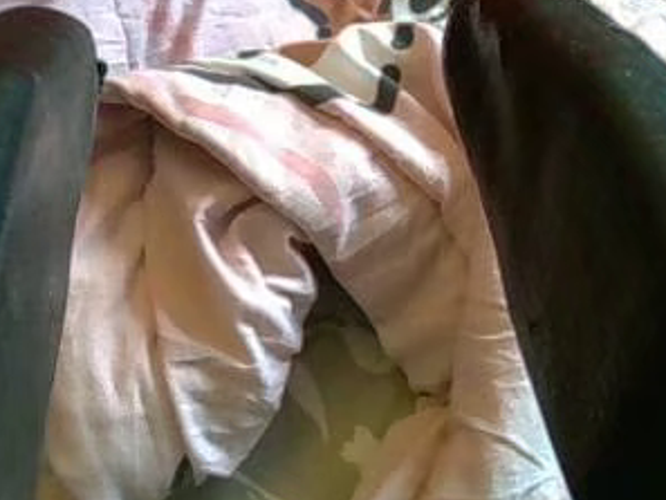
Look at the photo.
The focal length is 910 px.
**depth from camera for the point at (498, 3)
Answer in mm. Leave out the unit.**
85

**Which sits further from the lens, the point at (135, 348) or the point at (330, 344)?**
point at (330, 344)

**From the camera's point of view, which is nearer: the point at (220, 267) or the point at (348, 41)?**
point at (220, 267)

